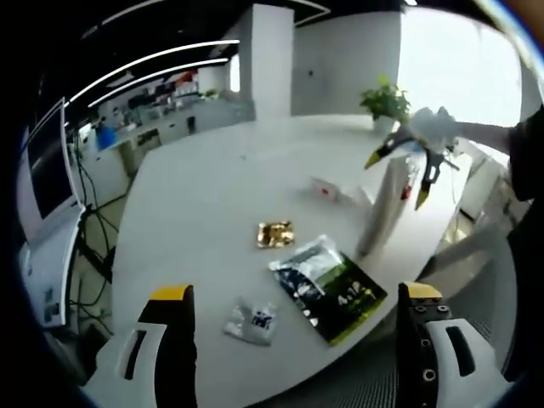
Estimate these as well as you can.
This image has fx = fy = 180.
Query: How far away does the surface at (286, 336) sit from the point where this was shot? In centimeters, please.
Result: Around 18.9 cm.
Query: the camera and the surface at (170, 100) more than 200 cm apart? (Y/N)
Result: Y.
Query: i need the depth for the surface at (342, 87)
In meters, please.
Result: Around 2.300 m.
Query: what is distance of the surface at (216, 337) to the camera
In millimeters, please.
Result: Around 180 mm.
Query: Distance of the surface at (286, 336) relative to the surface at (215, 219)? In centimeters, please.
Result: Around 26.6 cm.
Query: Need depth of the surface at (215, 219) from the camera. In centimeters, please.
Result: Around 35.7 cm.
